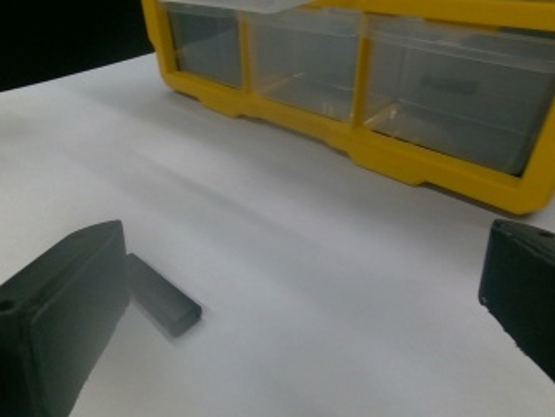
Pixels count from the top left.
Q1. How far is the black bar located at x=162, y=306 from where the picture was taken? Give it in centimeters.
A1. 18.3cm.

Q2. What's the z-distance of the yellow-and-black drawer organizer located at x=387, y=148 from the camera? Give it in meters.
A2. Its depth is about 0.269m.

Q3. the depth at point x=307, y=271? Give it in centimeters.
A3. Around 20.7cm.

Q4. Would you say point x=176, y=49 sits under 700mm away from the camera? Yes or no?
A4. yes

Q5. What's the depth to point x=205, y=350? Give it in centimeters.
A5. It's 17.1cm away.

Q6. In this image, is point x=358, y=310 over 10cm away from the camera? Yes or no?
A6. yes

